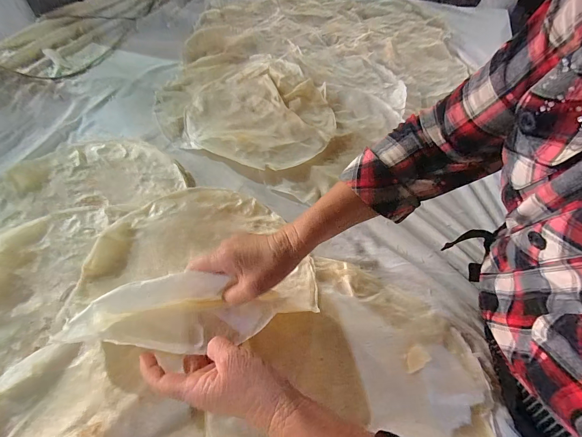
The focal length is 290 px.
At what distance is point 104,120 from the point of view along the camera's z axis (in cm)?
62.3

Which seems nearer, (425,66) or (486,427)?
(486,427)

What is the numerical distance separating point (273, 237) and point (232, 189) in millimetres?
266

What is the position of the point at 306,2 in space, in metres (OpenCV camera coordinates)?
(0.056, -0.771, 1.028)

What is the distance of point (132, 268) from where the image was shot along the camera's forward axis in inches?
17.29

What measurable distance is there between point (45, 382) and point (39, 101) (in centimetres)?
60.0

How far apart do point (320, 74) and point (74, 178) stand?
577 mm

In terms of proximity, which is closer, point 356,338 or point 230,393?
point 230,393

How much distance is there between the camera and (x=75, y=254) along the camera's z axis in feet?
1.470

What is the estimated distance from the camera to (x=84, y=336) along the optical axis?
1.010 feet

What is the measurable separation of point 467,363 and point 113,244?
1.757 feet

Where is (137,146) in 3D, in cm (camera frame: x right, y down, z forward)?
(-31.3, -14.6, 58.6)

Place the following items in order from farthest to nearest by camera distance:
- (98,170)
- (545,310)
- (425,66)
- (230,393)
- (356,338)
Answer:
(425,66) > (98,170) > (356,338) > (230,393) > (545,310)

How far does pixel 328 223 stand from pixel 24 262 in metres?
0.457

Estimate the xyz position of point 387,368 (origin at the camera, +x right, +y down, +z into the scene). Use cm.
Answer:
(13.0, 20.1, 38.7)

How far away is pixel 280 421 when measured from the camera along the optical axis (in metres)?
0.246

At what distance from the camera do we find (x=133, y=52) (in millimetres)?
792

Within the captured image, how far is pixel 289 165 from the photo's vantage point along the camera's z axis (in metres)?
0.565

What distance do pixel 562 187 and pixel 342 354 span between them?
30.8 centimetres

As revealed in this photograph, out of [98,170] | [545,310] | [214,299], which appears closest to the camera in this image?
[545,310]

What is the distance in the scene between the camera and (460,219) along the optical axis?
52.2 cm

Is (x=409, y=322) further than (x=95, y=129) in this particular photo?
No

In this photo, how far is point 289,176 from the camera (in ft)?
1.870
